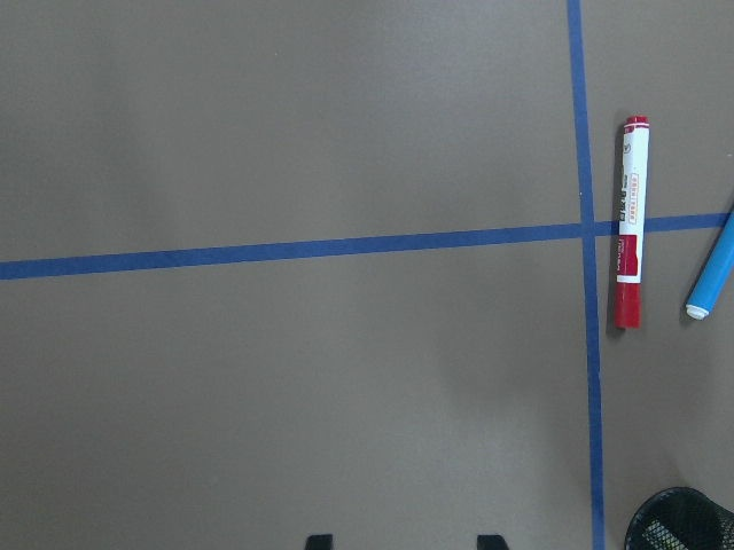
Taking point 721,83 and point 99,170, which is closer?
point 99,170

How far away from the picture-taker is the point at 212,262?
0.319 metres

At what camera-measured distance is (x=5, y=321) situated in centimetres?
29.9

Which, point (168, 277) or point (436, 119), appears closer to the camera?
point (168, 277)

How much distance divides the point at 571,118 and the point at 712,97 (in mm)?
114

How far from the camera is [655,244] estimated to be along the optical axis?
1.241 ft

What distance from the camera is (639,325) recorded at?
36.6 centimetres

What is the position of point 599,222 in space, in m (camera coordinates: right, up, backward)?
(0.161, 0.038, -0.368)

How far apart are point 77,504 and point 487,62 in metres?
0.372

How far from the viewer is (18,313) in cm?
30.0

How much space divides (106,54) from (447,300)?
9.89 inches

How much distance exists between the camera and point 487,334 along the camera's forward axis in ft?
1.169

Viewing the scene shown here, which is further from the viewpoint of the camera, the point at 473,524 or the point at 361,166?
the point at 473,524

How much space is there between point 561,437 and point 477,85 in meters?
0.246

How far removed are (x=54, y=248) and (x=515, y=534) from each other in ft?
1.140

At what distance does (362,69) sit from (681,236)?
25.5 centimetres

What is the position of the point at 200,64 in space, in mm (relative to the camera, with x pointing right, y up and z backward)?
(-98, 125, -312)

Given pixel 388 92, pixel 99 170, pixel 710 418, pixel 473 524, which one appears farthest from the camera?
pixel 710 418

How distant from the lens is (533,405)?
14.39 inches

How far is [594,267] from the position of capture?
37.0 cm

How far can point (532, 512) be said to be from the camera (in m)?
0.369

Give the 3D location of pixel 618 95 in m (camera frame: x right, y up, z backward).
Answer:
(0.174, 0.125, -0.367)

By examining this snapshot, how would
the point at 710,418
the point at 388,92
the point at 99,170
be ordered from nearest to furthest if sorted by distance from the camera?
the point at 99,170 → the point at 388,92 → the point at 710,418
